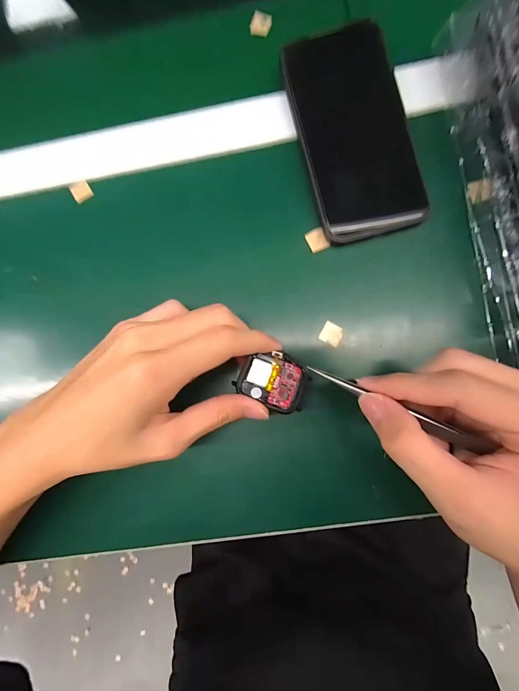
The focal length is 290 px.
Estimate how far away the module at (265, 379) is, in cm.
19.5
